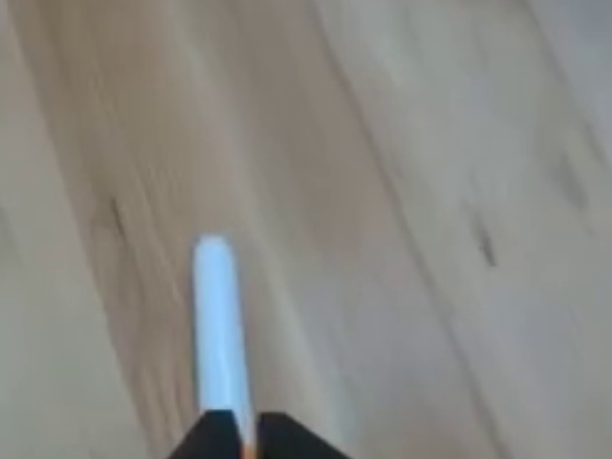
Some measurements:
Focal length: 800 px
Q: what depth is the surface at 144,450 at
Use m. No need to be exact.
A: 0.18 metres
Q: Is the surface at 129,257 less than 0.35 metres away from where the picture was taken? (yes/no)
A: Yes
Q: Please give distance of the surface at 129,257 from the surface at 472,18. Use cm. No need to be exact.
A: 11 centimetres
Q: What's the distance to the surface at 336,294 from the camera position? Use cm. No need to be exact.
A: 20 centimetres
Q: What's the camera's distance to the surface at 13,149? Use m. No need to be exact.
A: 0.20 metres
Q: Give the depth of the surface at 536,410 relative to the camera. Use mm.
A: 195 millimetres
